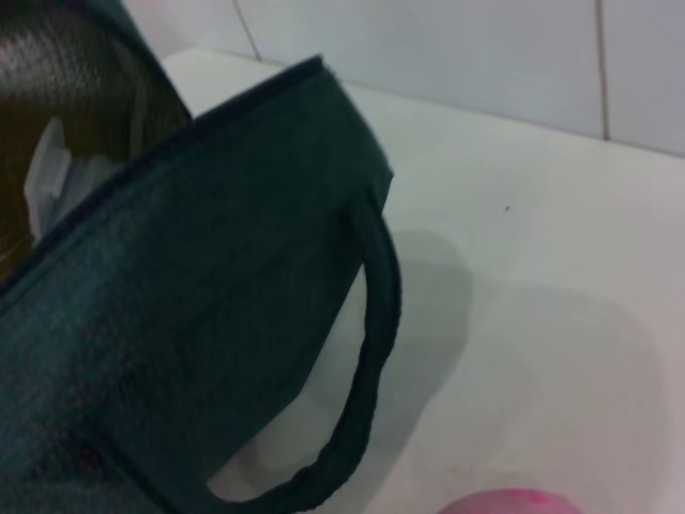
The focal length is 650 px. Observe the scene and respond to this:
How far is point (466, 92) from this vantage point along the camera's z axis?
0.479 metres

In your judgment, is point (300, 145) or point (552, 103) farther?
point (552, 103)

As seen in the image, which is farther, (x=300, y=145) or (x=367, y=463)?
(x=367, y=463)

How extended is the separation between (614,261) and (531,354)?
73 millimetres

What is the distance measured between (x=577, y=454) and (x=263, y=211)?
6.56 inches

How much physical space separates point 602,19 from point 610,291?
154 mm

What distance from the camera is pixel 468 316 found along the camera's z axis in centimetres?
33.5

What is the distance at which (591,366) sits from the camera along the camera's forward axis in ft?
0.962

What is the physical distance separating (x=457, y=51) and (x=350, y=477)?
305 millimetres

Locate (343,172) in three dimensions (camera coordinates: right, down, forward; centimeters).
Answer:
(-0.2, -2.9, 21.5)

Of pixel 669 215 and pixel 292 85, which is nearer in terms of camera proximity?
pixel 292 85

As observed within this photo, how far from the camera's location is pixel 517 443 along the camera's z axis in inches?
10.85

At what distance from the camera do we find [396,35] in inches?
19.26

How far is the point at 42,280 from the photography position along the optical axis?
0.166 m

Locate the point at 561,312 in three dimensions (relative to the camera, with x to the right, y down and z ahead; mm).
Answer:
(104, 26, 321)

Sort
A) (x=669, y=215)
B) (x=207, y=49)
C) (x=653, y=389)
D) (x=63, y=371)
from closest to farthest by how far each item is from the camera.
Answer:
(x=63, y=371)
(x=653, y=389)
(x=669, y=215)
(x=207, y=49)

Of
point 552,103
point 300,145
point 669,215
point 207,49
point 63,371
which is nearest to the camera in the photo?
point 63,371

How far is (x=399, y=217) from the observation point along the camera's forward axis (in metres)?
0.413

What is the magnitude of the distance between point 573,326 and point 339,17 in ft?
1.075

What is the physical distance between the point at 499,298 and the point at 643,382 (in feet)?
0.269

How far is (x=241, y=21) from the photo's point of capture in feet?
2.062

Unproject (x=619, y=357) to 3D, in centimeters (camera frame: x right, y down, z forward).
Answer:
(12.1, 4.4, 29.3)

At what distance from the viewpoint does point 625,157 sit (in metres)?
0.393
